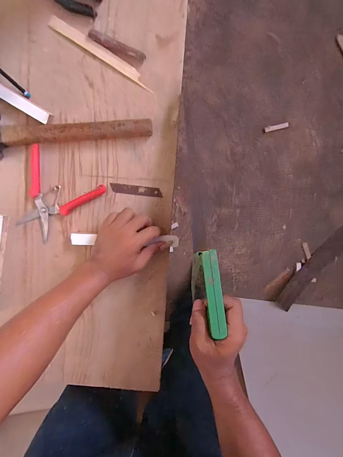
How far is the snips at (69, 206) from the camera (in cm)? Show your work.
Endpoints: (31, 147), (105, 193)
Real span ≈ 16.8 cm
Span in pixels = √((105 - 31)² + (193 - 147)²) = 87 px
Focal length ≈ 250 px
Distance from the camera = focal length × real span / span in pixels = 250 × 16.8 / 87 = 48.3 cm
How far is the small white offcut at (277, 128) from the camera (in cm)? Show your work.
Endpoints: (263, 130), (289, 124)
Real span ≈ 12.8 cm
Span in pixels = √((289 - 263)² + (130 - 124)²) = 27 px
Distance from the camera = focal length × real span / span in pixels = 250 × 12.8 / 27 = 118.5 cm
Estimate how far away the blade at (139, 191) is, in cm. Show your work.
Endpoints: (110, 187), (162, 193)
Real span ≈ 10.0 cm
Span in pixels = √((162 - 110)² + (193 - 187)²) = 52 px
Distance from the camera = focal length × real span / span in pixels = 250 × 10.0 / 52 = 48.1 cm
